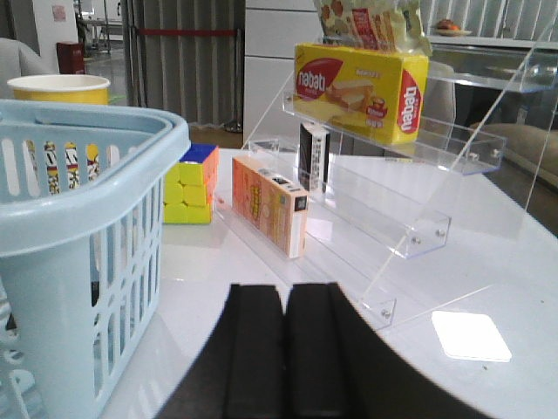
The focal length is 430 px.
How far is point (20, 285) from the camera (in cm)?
20.4
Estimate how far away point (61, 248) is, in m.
0.203
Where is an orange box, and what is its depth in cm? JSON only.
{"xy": [270, 204], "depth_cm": 51.5}
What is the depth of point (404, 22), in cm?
47.5
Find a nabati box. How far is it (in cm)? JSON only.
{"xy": [362, 92], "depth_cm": 47.7}
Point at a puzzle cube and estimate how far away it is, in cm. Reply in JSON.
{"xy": [192, 182], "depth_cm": 55.4}
